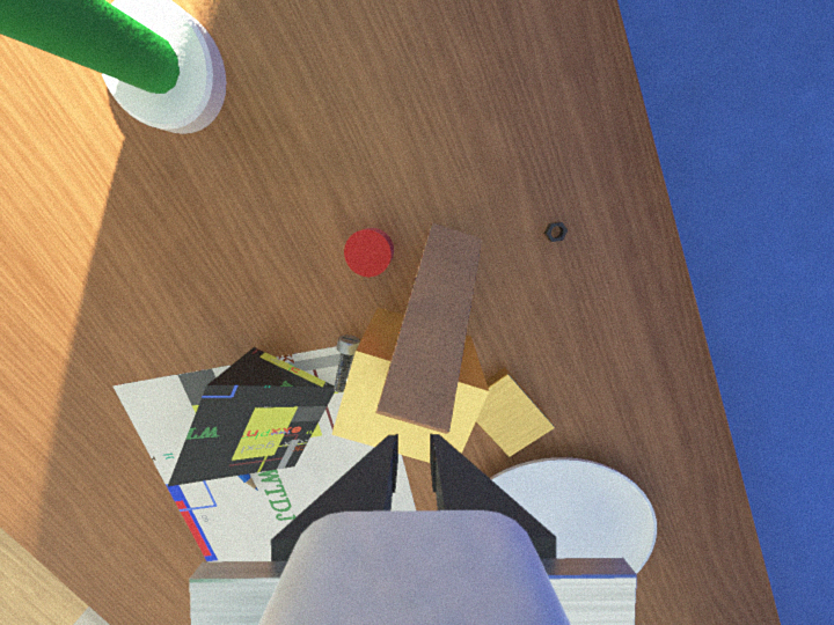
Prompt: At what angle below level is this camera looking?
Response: 72 degrees.

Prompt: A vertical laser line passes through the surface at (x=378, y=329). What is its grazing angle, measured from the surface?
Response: 0 degrees.

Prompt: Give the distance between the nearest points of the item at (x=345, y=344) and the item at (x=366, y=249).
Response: 6.9 centimetres.

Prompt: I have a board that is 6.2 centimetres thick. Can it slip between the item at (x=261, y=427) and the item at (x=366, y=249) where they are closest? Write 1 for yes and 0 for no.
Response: 1

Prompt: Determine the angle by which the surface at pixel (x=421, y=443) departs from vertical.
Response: 90 degrees.

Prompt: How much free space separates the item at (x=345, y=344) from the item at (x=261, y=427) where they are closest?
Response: 0.7 centimetres.

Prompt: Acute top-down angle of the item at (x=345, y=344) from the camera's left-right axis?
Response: 75 degrees.

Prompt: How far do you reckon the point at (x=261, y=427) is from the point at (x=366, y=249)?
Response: 20.8 centimetres.

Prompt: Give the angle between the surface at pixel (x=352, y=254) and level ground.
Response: 0 degrees.

